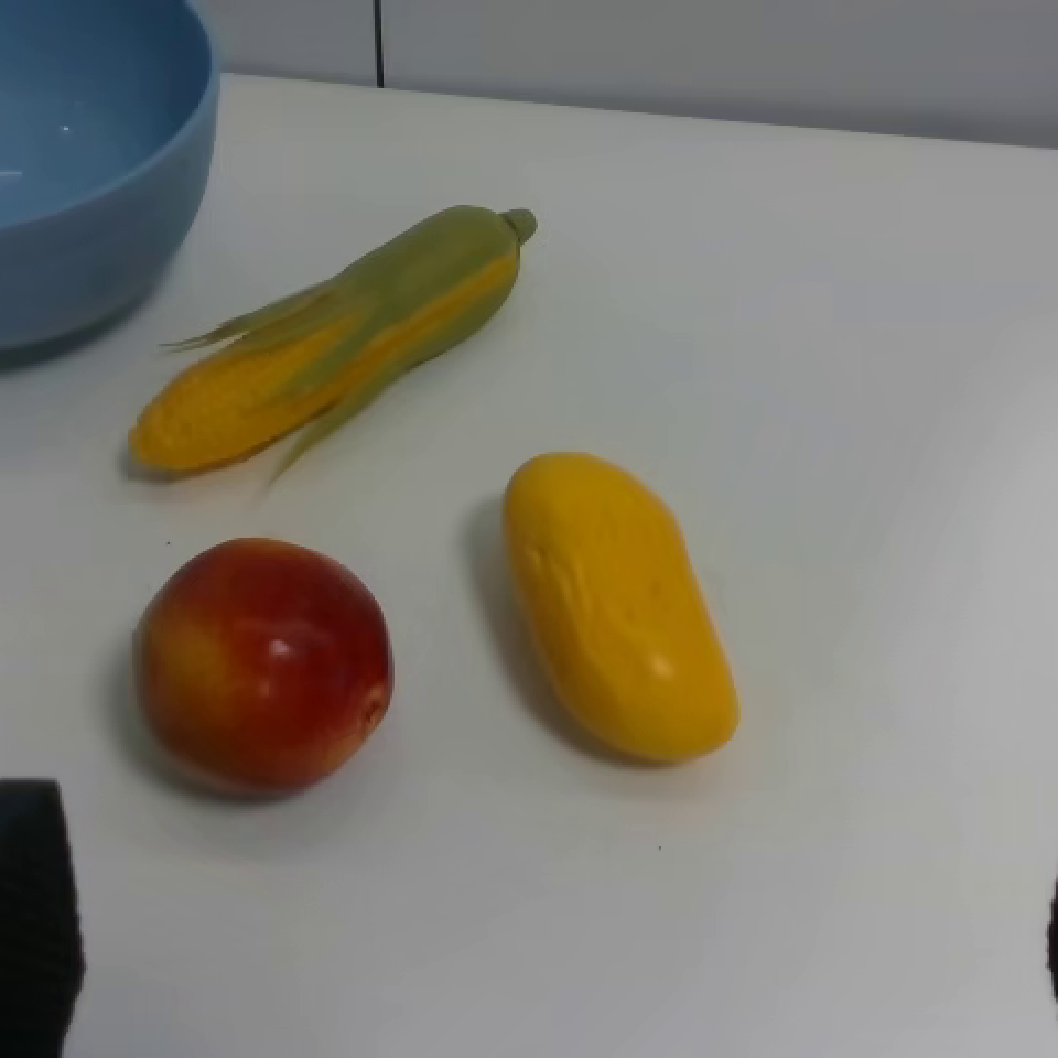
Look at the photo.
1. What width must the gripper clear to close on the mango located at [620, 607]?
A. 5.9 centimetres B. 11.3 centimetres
A. 5.9 centimetres
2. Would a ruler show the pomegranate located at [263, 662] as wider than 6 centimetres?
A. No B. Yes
B. Yes
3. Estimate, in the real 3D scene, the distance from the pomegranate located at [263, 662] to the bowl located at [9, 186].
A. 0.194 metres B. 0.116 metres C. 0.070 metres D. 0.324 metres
D. 0.324 metres
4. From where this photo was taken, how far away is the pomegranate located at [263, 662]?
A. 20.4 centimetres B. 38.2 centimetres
B. 38.2 centimetres
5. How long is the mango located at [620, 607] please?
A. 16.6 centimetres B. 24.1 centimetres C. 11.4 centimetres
C. 11.4 centimetres
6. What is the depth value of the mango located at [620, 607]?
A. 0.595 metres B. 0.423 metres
B. 0.423 metres
